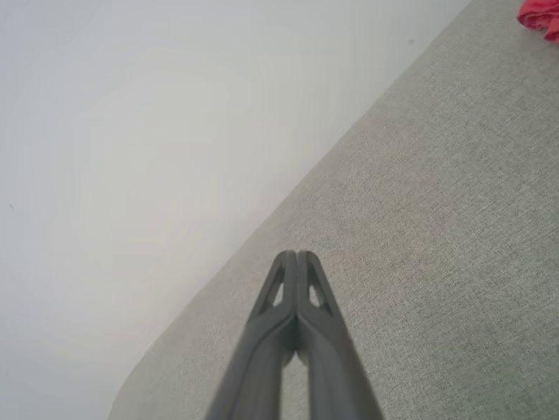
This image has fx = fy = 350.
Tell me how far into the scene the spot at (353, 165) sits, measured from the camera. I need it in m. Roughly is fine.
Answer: That's 0.33 metres.
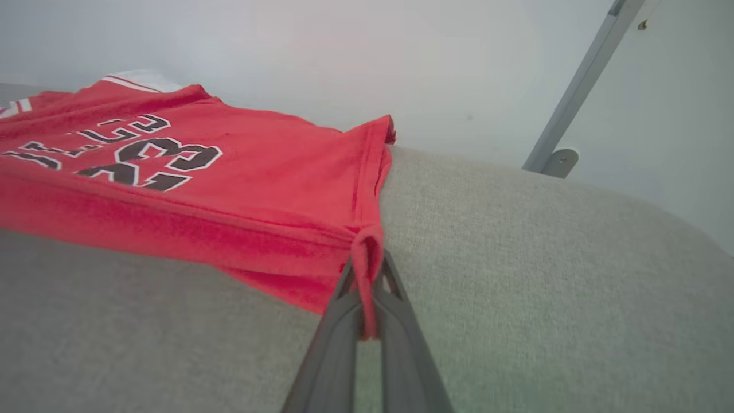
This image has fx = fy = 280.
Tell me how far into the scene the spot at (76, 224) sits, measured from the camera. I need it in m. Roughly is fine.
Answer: That's 0.17 metres.
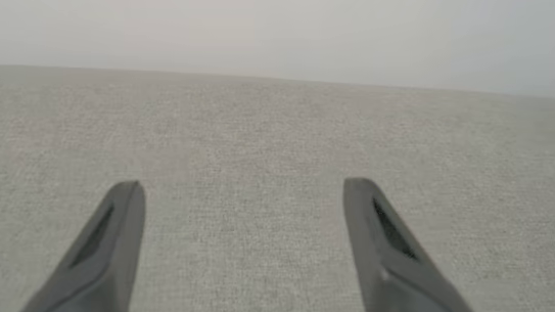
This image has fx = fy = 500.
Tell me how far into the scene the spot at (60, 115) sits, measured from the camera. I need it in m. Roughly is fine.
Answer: That's 0.38 metres.
